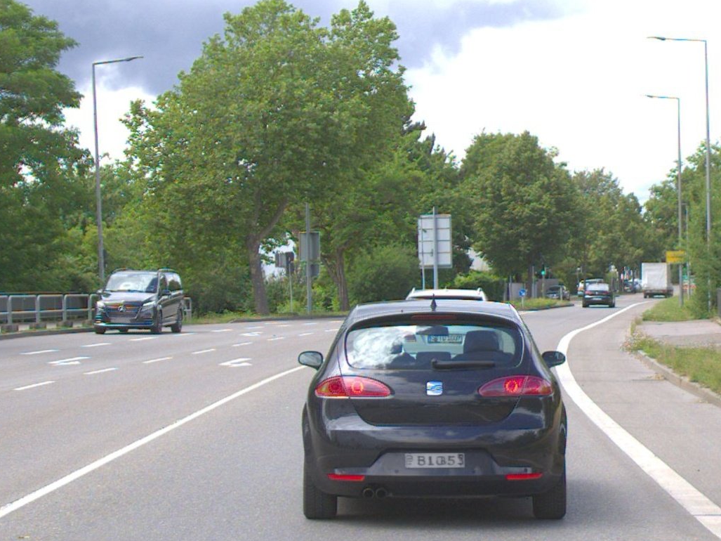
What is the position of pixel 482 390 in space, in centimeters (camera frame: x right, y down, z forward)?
(75, 73, 1473)

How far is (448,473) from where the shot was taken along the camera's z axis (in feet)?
47.9

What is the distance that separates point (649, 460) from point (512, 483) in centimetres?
700

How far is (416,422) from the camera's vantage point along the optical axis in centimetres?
1470

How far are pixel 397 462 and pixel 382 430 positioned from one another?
0.89ft

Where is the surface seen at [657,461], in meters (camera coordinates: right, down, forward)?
(2.64, 1.68, 21.34)

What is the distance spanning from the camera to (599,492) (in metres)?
18.2

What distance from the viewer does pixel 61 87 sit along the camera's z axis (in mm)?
79456

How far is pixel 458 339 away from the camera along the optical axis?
17216 millimetres

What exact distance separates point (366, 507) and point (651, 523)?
214cm

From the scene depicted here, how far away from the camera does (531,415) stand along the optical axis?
1463cm

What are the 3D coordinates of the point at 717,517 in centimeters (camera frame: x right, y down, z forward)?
(243, 167, 1631)

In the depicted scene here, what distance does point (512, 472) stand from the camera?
14.6 m

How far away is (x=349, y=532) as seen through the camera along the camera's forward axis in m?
15.3

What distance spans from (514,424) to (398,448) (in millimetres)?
728

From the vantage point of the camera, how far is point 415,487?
1460cm

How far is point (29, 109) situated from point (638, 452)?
5917 cm
